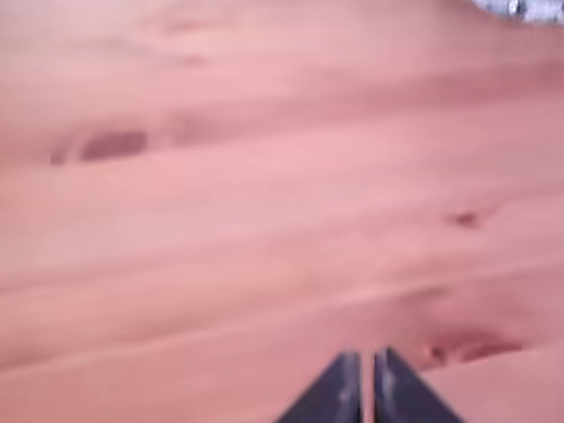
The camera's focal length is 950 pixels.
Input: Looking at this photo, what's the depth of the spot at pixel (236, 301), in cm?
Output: Around 41.6 cm.
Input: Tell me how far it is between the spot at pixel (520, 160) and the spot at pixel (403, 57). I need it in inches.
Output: Around 5.0 in.
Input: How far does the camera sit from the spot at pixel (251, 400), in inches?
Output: Around 14.6 in.
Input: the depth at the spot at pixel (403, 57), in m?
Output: Around 0.599 m.
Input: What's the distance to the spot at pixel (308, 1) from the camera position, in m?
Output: Around 0.665 m.
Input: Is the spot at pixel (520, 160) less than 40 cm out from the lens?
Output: No.
